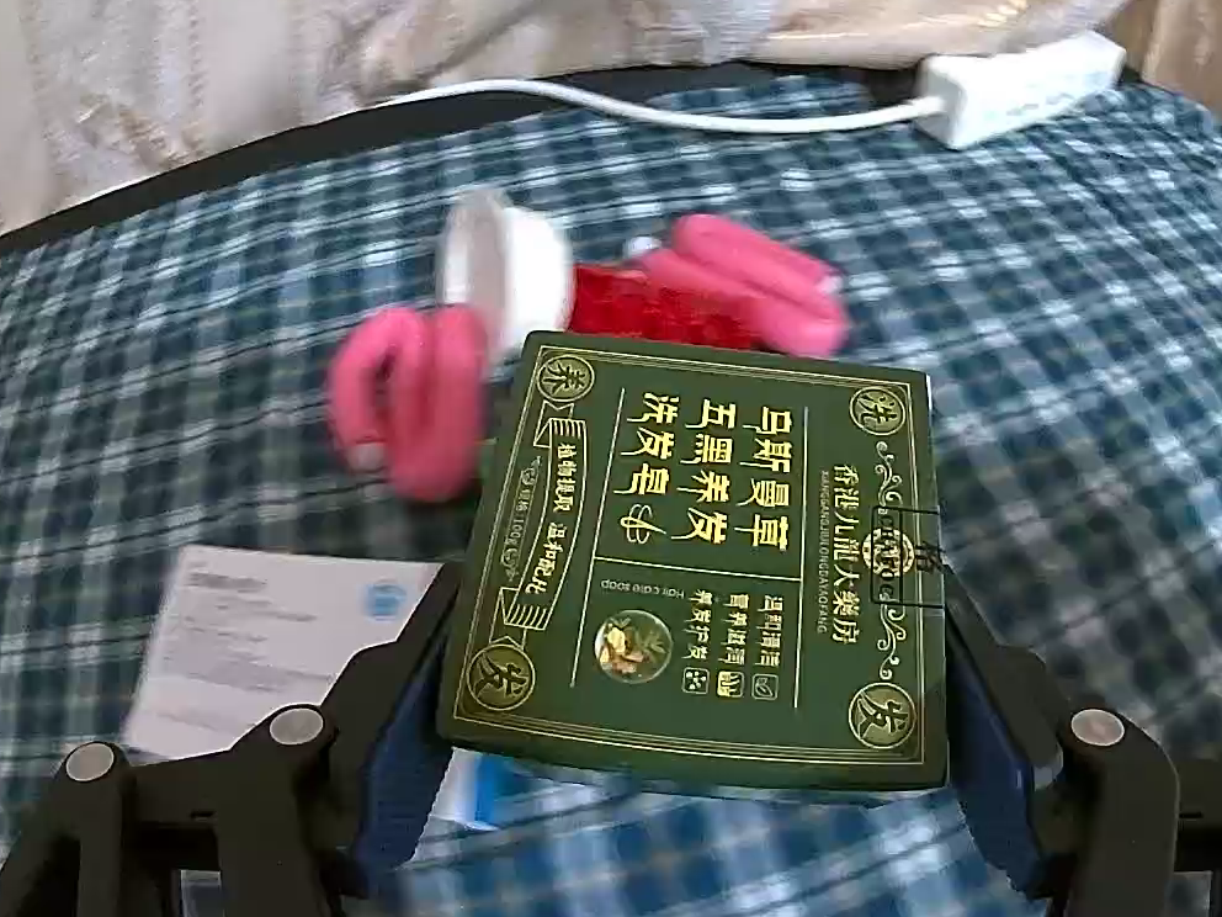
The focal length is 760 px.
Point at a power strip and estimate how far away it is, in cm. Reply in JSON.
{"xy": [1018, 88], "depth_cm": 37.9}
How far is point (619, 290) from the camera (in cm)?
24.5
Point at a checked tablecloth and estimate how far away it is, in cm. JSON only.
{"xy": [1121, 342], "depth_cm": 28.1}
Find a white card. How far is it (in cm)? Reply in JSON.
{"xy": [260, 635], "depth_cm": 16.1}
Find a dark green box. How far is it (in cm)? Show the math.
Position in the image: (704, 549)
Edges: (472, 542), (945, 598)
Span in the image = sqrt((945 - 472)^2 + (598 - 542)^2) = 476 px
Actual span ≈ 6.4 cm
Depth = focal length * actual span / span in the image = 760 * 6.4 / 476 = 10.2 cm
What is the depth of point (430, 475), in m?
0.212
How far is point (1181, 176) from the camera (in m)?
0.380
